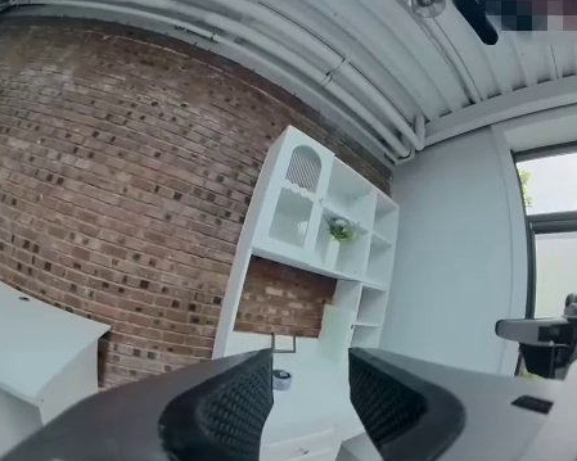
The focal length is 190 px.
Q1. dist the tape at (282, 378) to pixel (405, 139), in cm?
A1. 225.8 centimeters

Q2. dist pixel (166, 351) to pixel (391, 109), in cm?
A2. 224.7 centimeters

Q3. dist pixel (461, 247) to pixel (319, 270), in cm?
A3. 115.1 centimeters

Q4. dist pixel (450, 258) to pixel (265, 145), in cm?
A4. 162.7 centimeters

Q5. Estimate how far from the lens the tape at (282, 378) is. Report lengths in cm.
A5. 64.3 centimeters

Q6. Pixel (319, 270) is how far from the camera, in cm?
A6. 105.5 centimeters

